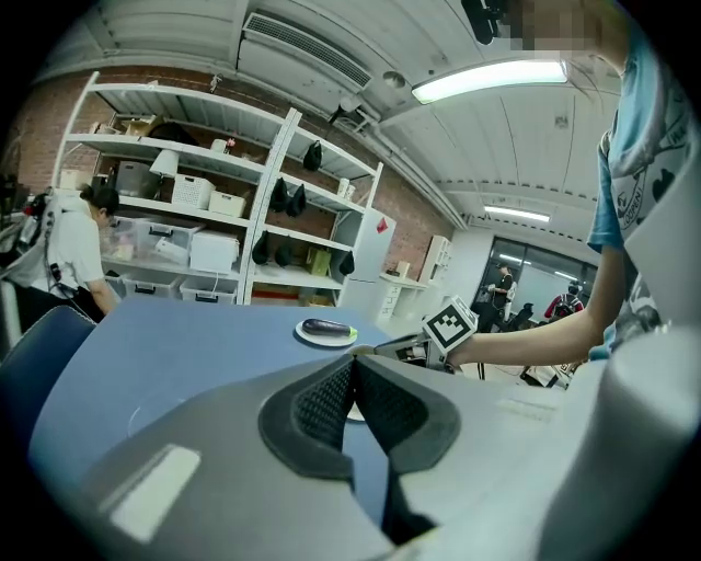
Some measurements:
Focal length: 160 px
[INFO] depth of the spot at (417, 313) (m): 3.19
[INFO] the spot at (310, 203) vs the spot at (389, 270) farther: spot at (389, 270)
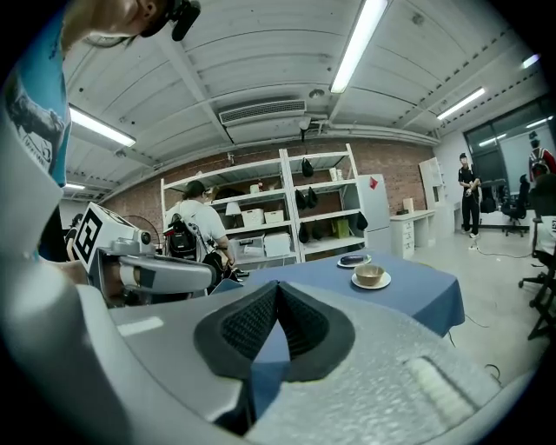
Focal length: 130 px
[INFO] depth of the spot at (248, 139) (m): 2.10
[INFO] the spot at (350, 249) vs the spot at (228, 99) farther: spot at (350, 249)
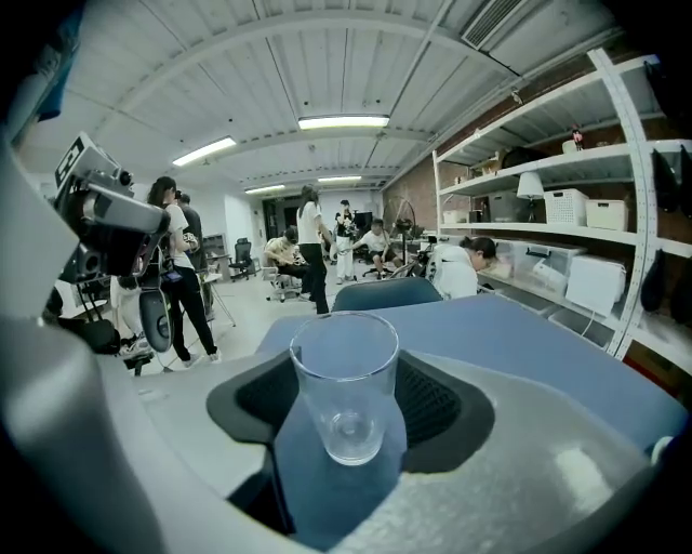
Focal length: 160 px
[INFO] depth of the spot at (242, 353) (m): 1.33
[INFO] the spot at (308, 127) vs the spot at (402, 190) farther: spot at (402, 190)
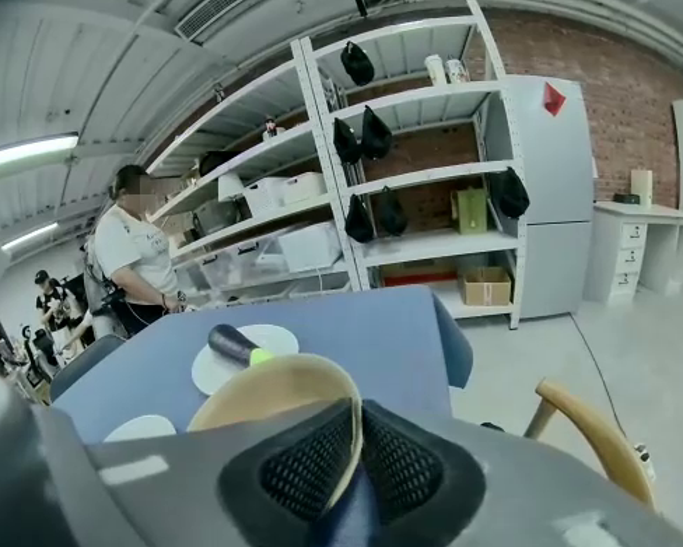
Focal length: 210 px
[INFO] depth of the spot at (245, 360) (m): 0.19
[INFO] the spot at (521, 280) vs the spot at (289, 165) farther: spot at (289, 165)
